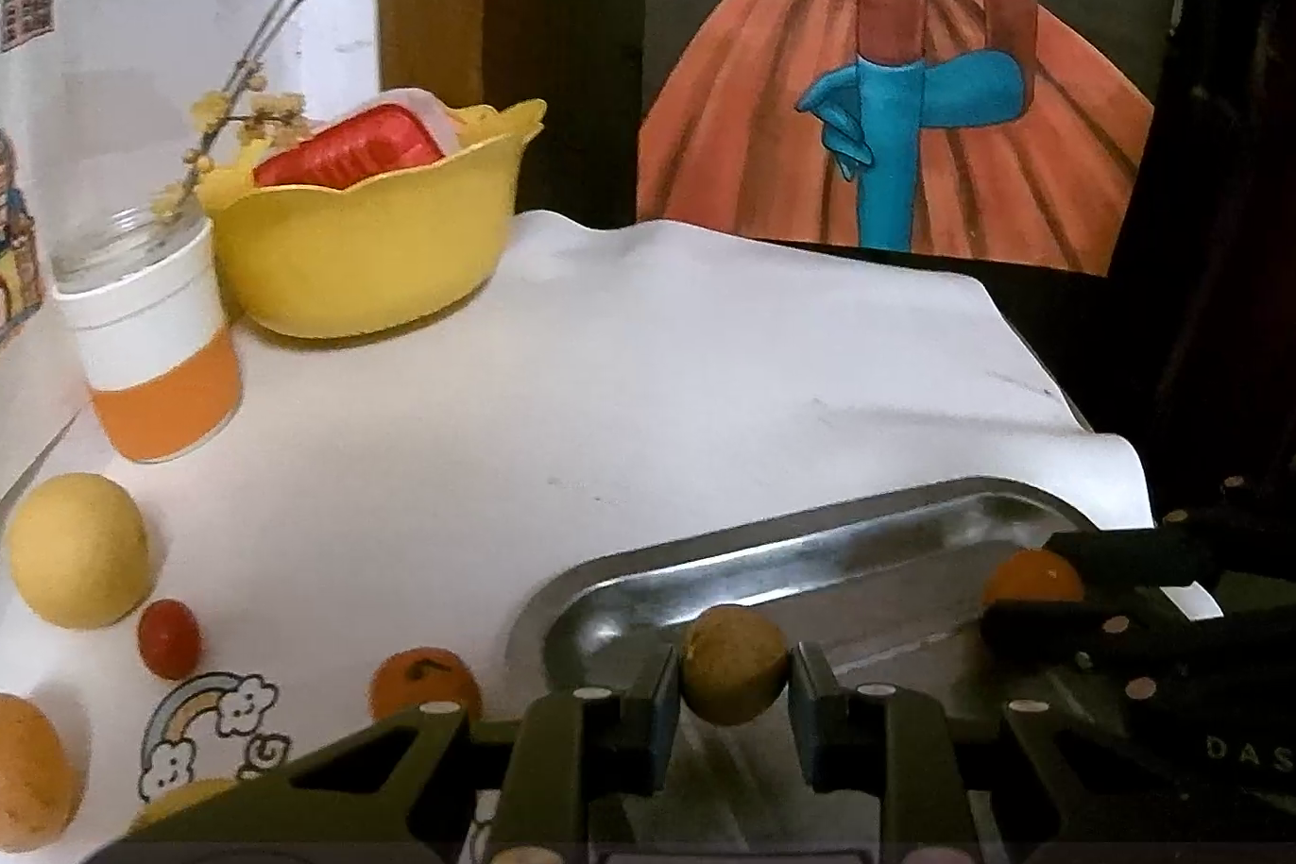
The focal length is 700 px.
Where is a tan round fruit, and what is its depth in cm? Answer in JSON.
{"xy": [734, 666], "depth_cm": 14.8}
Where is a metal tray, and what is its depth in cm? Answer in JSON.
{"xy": [880, 581], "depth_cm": 22.9}
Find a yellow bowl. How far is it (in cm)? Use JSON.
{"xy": [383, 253], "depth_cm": 28.6}
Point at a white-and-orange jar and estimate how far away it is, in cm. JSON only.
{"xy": [157, 359], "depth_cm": 21.8}
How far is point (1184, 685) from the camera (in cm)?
12.5
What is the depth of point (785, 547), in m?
0.22
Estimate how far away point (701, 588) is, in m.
0.21
